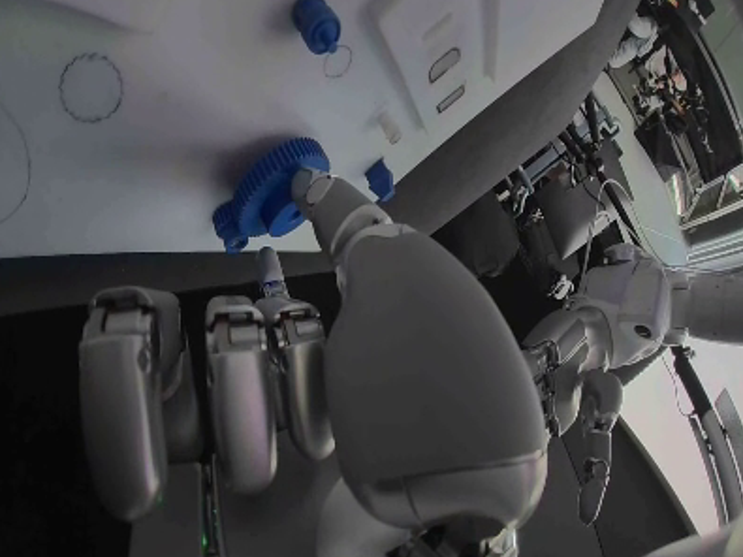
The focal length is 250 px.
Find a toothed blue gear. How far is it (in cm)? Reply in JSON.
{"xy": [262, 202], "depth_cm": 12.9}
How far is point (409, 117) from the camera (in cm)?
15.9
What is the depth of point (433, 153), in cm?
24.3
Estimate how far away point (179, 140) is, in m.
0.085
